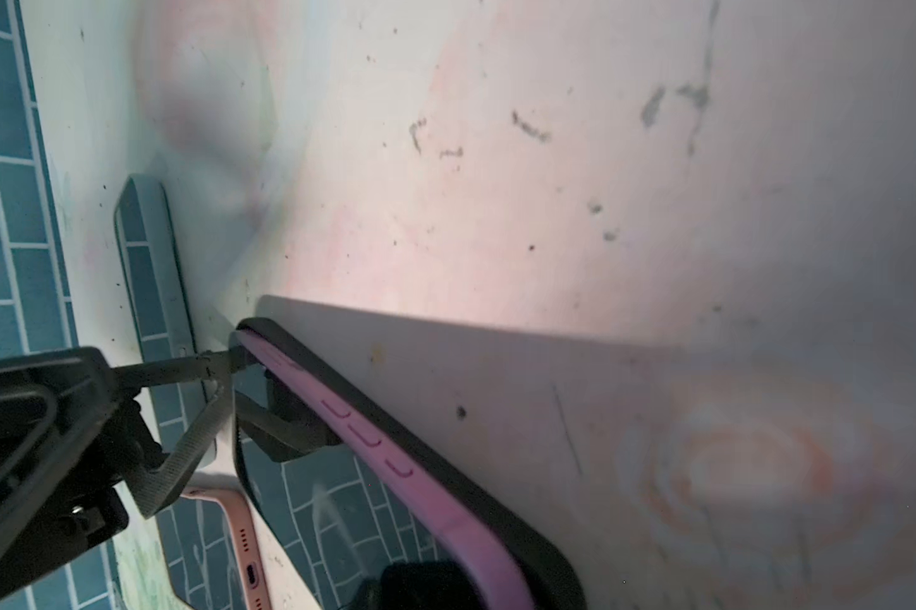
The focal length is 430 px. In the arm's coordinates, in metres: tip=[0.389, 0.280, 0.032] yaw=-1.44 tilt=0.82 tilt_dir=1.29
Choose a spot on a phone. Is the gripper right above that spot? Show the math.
Phone: at (207, 530)
Spot straight below the gripper: (484, 560)
Error right in the image ≈ -0.180 m
Error up in the image ≈ -0.062 m (measured in the arm's xy plane; from this camera angle, the point appears above the landing spot)
Image right, in the arm's axes = (cos(yaw), sin(yaw)) = (cos(-1.44), sin(-1.44)) = (0.130, -0.991)
Image up, in the arm's axes = (-sin(yaw), cos(yaw)) = (0.991, 0.130)
Move = error right × image right + error up × image up = -0.180 × (0.130, -0.991) + (-0.062) × (0.991, 0.130) = (-0.085, 0.170) m
New position = tip + move = (0.389, 0.280) + (-0.085, 0.170) = (0.304, 0.450) m
Length of the move = √((-0.085)² + 0.170²) = 0.190 m
Lined up (within 0.02 m)? 0.190 ≥ 0.02, so no
